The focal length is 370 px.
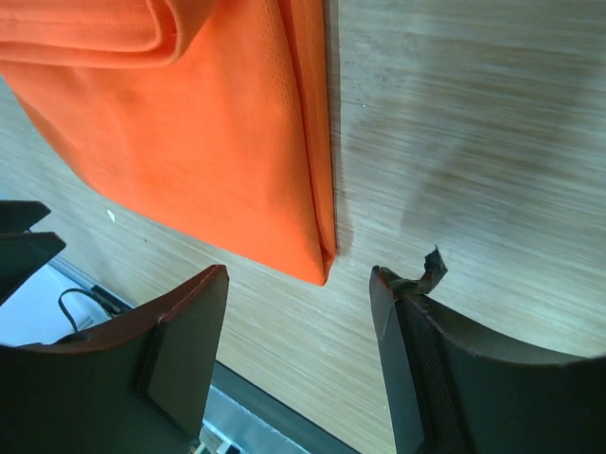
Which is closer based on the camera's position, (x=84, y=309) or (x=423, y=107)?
(x=423, y=107)

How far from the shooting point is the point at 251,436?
2.215ft

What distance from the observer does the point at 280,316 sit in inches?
11.28

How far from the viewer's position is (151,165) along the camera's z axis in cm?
20.1

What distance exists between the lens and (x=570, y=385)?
0.141 feet

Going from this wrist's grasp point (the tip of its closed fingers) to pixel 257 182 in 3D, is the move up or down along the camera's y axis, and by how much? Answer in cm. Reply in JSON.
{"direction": "up", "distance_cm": 3.8}

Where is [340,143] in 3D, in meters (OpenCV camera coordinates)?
(0.015, -0.034, 0.151)

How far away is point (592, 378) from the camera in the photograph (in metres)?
0.040

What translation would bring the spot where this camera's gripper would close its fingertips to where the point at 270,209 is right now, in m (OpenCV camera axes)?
(-0.013, -0.026, 0.023)

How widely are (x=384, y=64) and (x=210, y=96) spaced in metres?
0.071

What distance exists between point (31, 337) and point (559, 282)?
3.030 feet

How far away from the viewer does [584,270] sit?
127 mm

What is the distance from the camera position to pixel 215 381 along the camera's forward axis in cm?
54.8

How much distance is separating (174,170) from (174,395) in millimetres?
131

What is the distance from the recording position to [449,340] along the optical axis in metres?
0.073

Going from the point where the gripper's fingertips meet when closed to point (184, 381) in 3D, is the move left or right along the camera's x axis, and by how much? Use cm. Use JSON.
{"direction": "left", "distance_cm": 2.9}

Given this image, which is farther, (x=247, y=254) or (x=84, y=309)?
(x=84, y=309)

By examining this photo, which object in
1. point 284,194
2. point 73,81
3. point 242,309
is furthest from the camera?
point 242,309

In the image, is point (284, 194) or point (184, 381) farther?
point (284, 194)

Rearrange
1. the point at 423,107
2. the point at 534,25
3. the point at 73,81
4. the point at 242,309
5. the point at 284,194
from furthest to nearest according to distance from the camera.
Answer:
the point at 242,309
the point at 73,81
the point at 284,194
the point at 423,107
the point at 534,25

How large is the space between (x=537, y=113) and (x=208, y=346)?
0.402 ft

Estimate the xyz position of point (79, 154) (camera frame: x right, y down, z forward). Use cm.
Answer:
(-14.6, -4.7, 23.8)

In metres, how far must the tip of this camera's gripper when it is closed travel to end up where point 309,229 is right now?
0.028

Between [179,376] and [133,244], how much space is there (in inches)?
12.41

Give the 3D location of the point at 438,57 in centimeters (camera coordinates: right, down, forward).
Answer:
(4.0, -5.1, 11.1)

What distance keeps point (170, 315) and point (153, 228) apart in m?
0.247

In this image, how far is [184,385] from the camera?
0.097 metres
